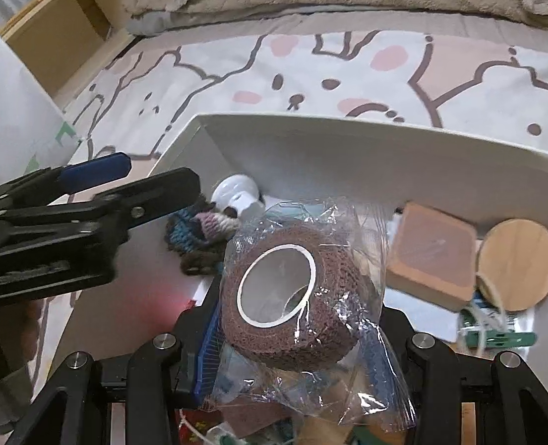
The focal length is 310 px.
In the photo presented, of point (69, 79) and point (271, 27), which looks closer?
point (271, 27)

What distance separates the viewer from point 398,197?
222 mm

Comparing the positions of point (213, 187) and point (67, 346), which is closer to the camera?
point (67, 346)

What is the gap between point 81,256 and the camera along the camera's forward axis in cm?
8.6

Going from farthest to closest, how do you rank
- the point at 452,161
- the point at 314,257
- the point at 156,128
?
the point at 156,128 → the point at 452,161 → the point at 314,257

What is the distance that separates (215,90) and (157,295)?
1.091ft

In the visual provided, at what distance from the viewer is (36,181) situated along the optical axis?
144mm

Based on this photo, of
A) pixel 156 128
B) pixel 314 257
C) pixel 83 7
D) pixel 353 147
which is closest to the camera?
pixel 314 257

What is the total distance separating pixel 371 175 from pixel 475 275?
4.23 inches

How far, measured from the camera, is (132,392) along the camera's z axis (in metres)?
0.058

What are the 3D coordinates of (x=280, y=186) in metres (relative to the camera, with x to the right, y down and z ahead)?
(0.006, -0.034, 0.287)

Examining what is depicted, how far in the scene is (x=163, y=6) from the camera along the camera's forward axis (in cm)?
59.7

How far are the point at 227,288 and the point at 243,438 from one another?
134 millimetres

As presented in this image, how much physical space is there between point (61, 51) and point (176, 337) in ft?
3.571

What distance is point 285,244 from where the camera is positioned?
0.103 metres

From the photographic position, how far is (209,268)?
0.261 meters

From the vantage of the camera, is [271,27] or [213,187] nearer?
[213,187]

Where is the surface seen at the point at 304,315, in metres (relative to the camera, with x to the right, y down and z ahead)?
(0.008, 0.027, 0.085)

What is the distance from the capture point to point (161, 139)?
1.411 feet

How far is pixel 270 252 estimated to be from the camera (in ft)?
0.336

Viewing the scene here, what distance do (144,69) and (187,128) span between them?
0.468 meters

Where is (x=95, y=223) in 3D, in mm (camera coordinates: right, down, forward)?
(-60, 1, 91)

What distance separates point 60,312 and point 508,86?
654 mm
